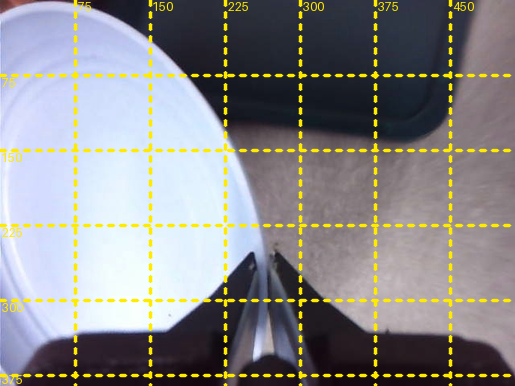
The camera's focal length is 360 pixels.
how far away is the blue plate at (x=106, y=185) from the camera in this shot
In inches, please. 6.8 inches
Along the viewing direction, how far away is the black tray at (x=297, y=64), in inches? 9.1 inches
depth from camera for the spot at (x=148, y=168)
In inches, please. 6.3 inches
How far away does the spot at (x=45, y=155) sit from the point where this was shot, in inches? 7.0 inches
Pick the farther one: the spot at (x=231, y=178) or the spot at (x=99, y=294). The spot at (x=99, y=294)
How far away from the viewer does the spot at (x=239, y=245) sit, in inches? 5.8 inches
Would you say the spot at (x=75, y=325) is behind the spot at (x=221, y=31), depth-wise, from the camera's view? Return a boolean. False
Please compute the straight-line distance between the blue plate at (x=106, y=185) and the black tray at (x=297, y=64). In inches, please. 5.4 inches
